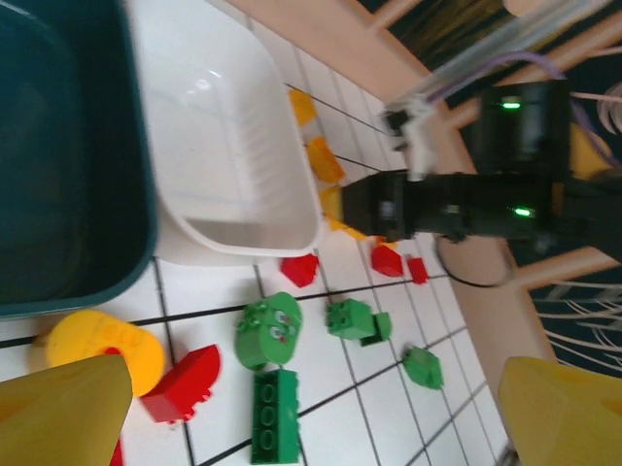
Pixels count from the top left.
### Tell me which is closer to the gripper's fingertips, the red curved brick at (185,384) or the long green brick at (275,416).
the red curved brick

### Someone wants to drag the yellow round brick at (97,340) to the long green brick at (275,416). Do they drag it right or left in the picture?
right

